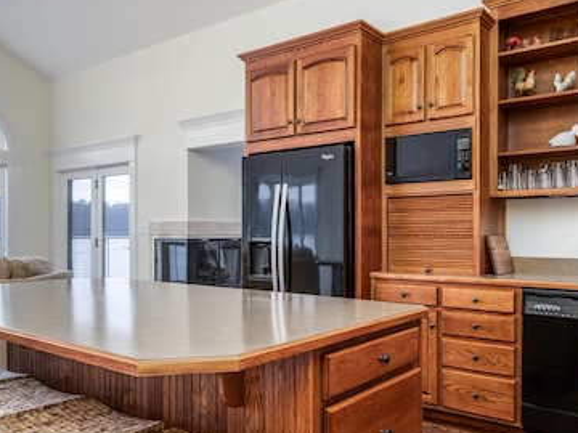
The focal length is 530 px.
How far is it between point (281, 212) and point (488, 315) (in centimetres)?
155

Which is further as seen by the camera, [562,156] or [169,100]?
[169,100]

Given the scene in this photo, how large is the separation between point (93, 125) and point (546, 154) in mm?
5163

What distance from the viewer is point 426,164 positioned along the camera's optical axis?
3347 millimetres

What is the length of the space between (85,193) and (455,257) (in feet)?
16.6

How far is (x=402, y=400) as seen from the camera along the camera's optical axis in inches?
66.9

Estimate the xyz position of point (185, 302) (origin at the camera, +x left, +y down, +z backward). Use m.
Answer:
(0.38, 0.32, -2.04)

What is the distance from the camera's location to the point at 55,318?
1683 mm

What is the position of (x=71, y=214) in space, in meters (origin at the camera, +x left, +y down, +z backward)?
(2.72, -0.01, -7.08)

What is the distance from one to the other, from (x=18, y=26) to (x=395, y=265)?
5.29 metres

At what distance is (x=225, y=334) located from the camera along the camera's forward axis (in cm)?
135

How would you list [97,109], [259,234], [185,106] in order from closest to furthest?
[259,234], [185,106], [97,109]

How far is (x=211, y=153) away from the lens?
548cm

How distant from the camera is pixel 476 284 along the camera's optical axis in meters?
2.90

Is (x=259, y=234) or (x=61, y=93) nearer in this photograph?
(x=259, y=234)

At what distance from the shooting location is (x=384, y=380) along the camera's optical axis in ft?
5.35

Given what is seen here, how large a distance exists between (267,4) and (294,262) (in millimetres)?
2428

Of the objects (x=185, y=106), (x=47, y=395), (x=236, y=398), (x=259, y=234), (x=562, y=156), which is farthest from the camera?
(x=185, y=106)

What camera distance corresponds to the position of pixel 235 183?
570cm

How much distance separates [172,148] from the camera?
553cm

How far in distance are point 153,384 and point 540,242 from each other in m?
2.53

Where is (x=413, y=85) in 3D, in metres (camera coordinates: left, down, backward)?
(-0.81, -0.84, -3.45)
